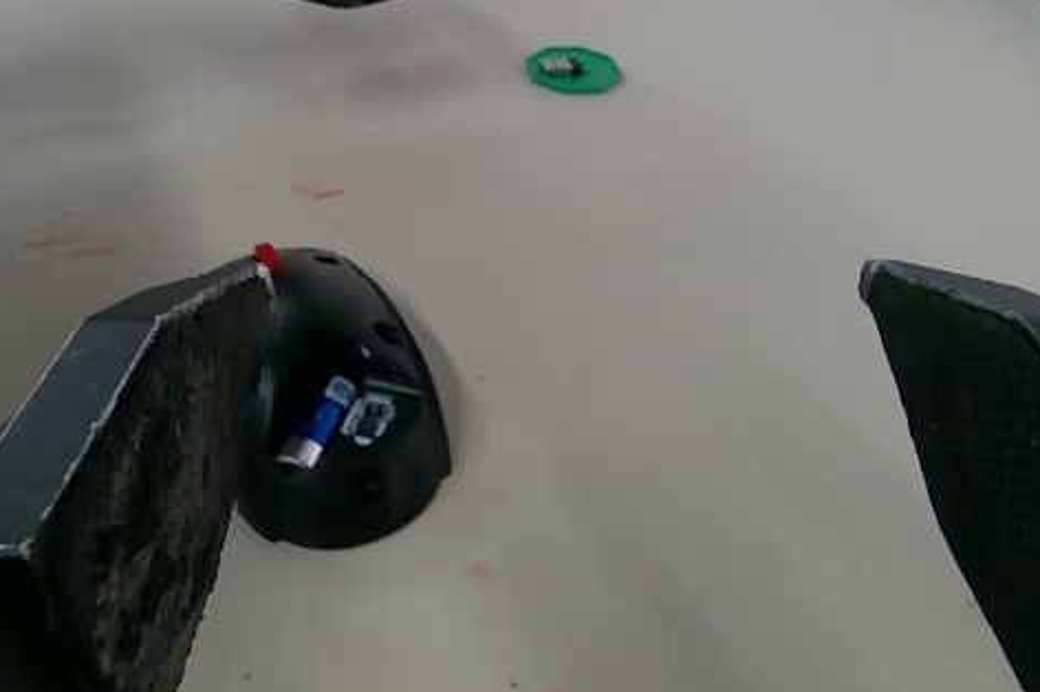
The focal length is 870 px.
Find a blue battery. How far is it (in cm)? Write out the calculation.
Position in the image: (311, 439)
Edges: (293, 463), (347, 380)
Size in the image = √((347 − 293)² + (463 − 380)²) = 99 px
Real size ≈ 2.5 cm
Depth = focal length × real size ÷ size in the image = 870 × 2.5 ÷ 99 = 22.0 cm
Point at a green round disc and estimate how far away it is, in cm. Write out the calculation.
Position in the image: (576, 71)
Edges: (529, 70), (620, 70)
Size in the image = 620 − 529 = 91 px
Real size ≈ 4.6 cm
Depth = focal length × real size ÷ size in the image = 870 × 4.6 ÷ 91 = 44.0 cm
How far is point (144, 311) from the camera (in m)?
0.074
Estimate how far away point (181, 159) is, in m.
0.358
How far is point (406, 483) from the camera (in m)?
0.219
